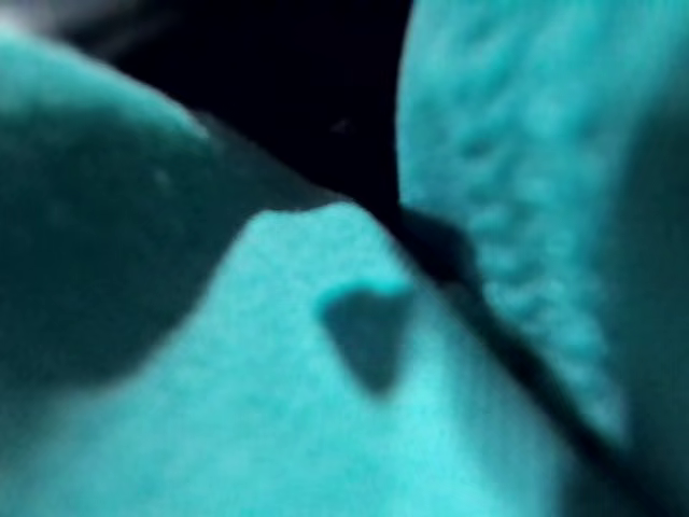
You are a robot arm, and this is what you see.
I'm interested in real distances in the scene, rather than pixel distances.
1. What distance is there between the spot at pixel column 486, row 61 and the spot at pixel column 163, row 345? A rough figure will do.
Approximately 87 mm.
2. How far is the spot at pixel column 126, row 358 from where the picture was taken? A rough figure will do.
Approximately 69 mm.
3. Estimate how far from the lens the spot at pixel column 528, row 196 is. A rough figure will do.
Approximately 63 mm.
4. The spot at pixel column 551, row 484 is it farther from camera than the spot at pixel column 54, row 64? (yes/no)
Yes.
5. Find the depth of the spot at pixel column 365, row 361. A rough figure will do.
Approximately 75 mm.
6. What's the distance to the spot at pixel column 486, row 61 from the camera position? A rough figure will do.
Approximately 60 mm.
